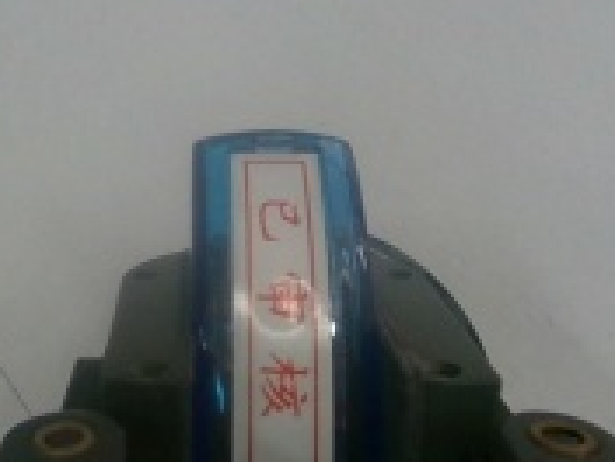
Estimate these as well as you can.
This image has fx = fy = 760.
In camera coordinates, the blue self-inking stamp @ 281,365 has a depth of 87mm.
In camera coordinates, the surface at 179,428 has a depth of 74mm.
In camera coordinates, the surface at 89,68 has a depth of 171mm.
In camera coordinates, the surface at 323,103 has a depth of 172mm.
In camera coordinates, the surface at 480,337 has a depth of 152mm.
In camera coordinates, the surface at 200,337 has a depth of 88mm.
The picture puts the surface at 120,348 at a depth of 80mm.
